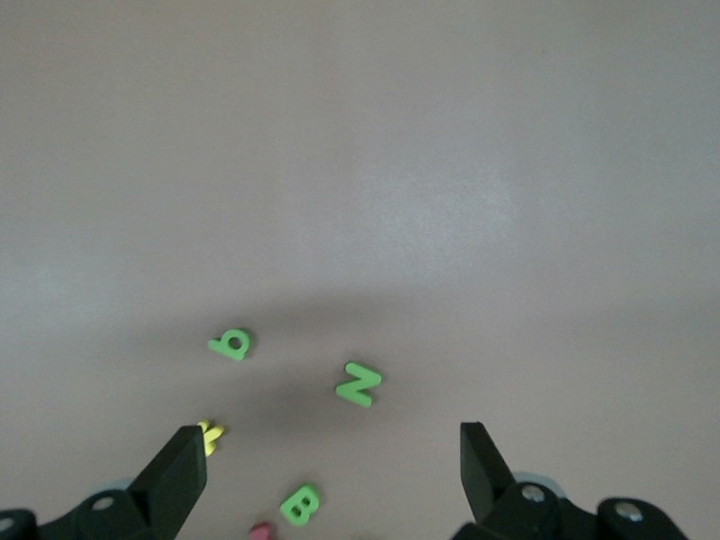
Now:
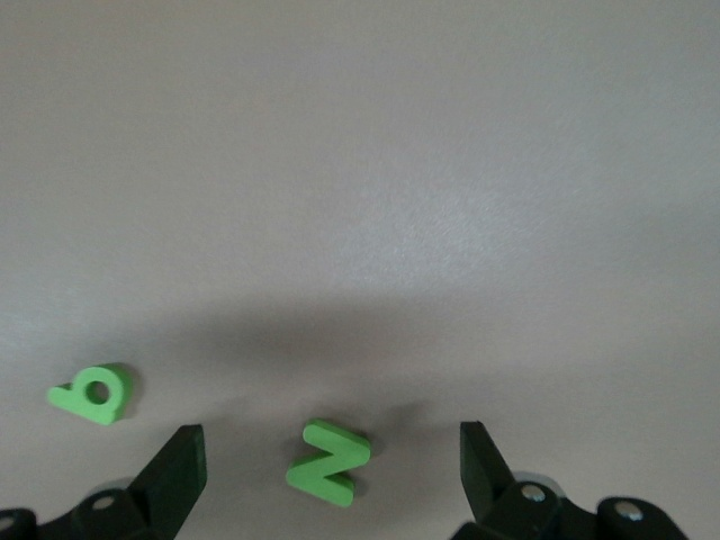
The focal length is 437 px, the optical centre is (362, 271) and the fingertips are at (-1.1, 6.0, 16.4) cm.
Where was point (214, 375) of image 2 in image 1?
[296, 335]
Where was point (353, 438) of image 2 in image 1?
[372, 373]
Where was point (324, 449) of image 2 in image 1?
[357, 376]
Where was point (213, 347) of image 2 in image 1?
[293, 318]
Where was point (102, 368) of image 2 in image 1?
[237, 330]
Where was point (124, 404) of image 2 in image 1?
[249, 350]
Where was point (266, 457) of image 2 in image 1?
[324, 380]
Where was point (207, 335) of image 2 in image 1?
[291, 314]
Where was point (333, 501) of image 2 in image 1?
[360, 404]
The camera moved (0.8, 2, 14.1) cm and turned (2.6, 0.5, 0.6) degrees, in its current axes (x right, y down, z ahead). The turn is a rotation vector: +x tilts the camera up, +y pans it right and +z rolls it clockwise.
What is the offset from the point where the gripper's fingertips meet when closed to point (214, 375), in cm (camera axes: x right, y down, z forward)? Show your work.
Match in image 1: (296, 335)
Lens distortion: small
With the camera's turn undone = (296, 335) rotated by (-2.6, -0.5, -0.6) degrees = (292, 356)
Parallax in x = 292 - 214 = 78 px
Pixels from centre = 292 - 362 = -70 px
Depth = (focal length · move right - pixels from centre · move ahead) / parallax = (437 · 0.8 - (-70) · 14.1) / 78 = (349.6 - (-987)) / 78 = 1336.6 / 78 = 17.1 cm
Right of the camera = (x - centre x) · depth / focal length = (214 - 362) · 17.1 / 437 = -5.8 cm
Down from the camera = (y - centre y) · depth / focal length = (375 - 271) · 17.1 / 437 = 4.1 cm
From the fingertips = (right, down, depth) - fingertips = (-5.8, 4.1, 17.1) - (-1.1, 6.0, 16.4) = (-4.7, -1.9, 0.7) cm
Would the fingertips close on that exact spot? no
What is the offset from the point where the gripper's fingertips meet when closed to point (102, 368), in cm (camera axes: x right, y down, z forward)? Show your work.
Match in image 1: (237, 330)
Lens distortion: small
With the camera's turn undone = (237, 330) rotated by (-2.6, -0.5, -0.6) degrees = (233, 352)
Parallax in x = 233 - 102 = 131 px
Pixels from centre = 233 - 362 = -129 px
Depth = (focal length · move right - pixels from centre · move ahead) / parallax = (437 · 0.8 - (-129) · 14.1) / 131 = (349.6 - (-1818.9)) / 131 = 2168.5 / 131 = 16.6 cm
Right of the camera = (x - centre x) · depth / focal length = (102 - 362) · 16.6 / 437 = -9.9 cm
Down from the camera = (y - centre y) · depth / focal length = (368 - 271) · 16.6 / 437 = 3.7 cm
From the fingertips = (right, down, depth) - fingertips = (-9.9, 3.7, 16.6) - (-1.1, 6.0, 16.4) = (-8.8, -2.3, 0.2) cm
Would the fingertips close on that exact spot? no
